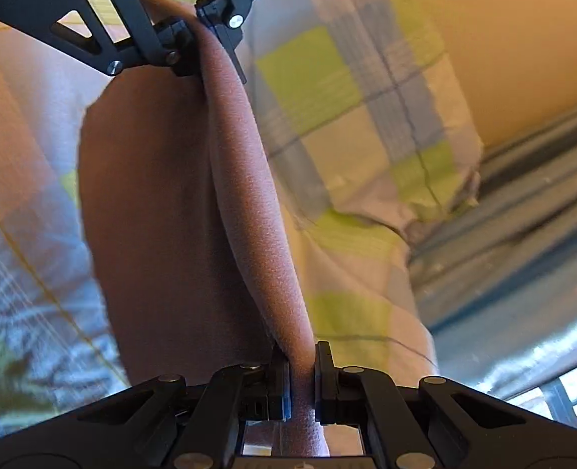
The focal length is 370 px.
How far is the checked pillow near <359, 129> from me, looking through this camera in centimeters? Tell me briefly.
70.5cm or so.
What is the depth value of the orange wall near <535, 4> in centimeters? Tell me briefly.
Somewhere near 76.7cm.
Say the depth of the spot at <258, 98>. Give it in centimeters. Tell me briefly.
Its depth is about 66.4cm.
